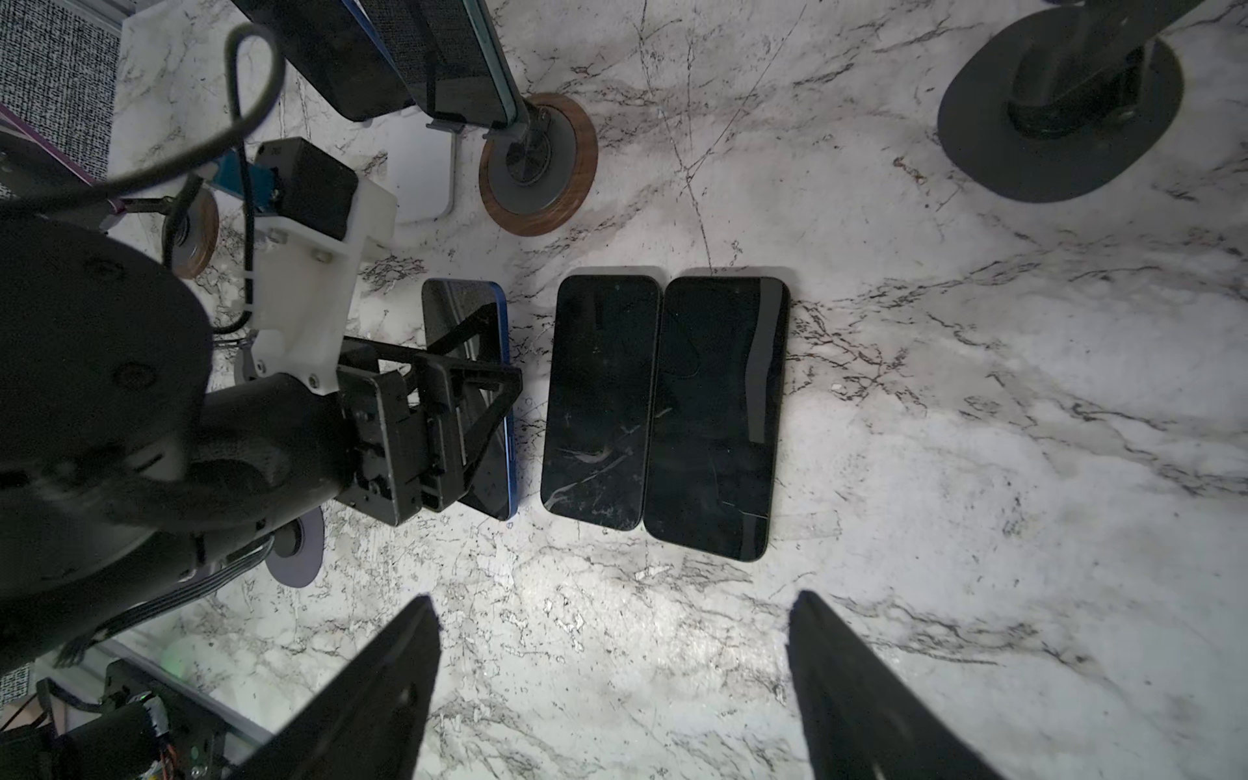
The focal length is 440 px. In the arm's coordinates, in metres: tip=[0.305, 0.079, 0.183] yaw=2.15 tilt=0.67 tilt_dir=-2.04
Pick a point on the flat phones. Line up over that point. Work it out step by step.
Flat phones: pixel (662, 405)
Spot straight below the gripper: (708, 497)
Error right in the image: about -0.025 m
Error up in the image: about 0.049 m
Image right, in the arm's axes = (cos(yaw), sin(yaw)) = (cos(2.15), sin(2.15)) = (-0.547, 0.837)
Image up, in the arm's axes = (-sin(yaw), cos(yaw)) = (-0.837, -0.547)
Move = error right * image right + error up * image up = -0.025 * (-0.547, 0.837) + 0.049 * (-0.837, -0.547) = (-0.027, -0.048) m
Target = tip + move = (0.305, 0.079) + (-0.027, -0.048) = (0.278, 0.031) m
Distance to move = sqrt((-0.027)^2 + (-0.048)^2) = 0.055 m
Lined up already (within 0.02 m)? 0.055 >= 0.02, so no
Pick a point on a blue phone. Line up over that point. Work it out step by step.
Blue phone: pixel (496, 317)
Spot straight below the gripper: (708, 497)
Error right in the image: about -0.134 m
Error up in the image: about 0.104 m
Image right, in the arm's axes = (cos(yaw), sin(yaw)) = (cos(2.15), sin(2.15)) = (-0.547, 0.837)
Image up, in the arm's axes = (-sin(yaw), cos(yaw)) = (-0.837, -0.547)
Move = error right * image right + error up * image up = -0.134 * (-0.547, 0.837) + 0.104 * (-0.837, -0.547) = (-0.014, -0.169) m
Target = tip + move = (0.305, 0.079) + (-0.014, -0.169) = (0.291, -0.090) m
Distance to move = sqrt((-0.014)^2 + (-0.169)^2) = 0.170 m
Lined up already (within 0.02 m)? 0.170 >= 0.02, so no
